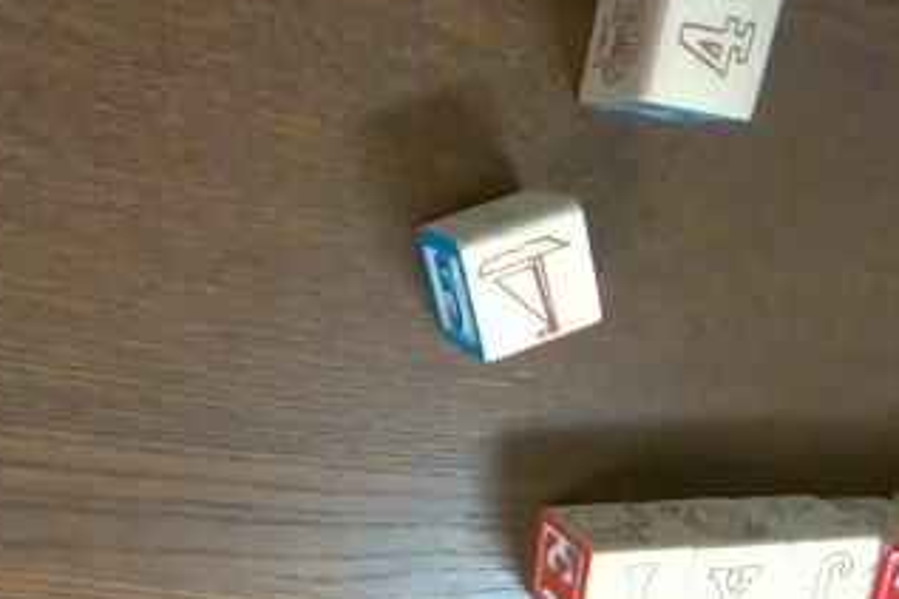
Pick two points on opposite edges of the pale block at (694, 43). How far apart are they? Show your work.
Actual size: about 3.9 cm
Edges: (597, 23), (767, 58)
Size in the image = sqrt((767 - 597)^2 + (58 - 23)^2) = 174 px
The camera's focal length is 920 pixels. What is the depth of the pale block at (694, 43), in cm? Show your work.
Depth = focal length * actual size / size in the image = 920 * 3.9 / 174 = 20.6 cm
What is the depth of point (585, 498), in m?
0.27
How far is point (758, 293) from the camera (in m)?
0.26
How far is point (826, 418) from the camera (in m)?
0.28
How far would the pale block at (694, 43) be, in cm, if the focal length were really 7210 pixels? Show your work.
Depth = focal length * actual size / size in the image = 7210 * 3.9 / 174 = 161.6 cm
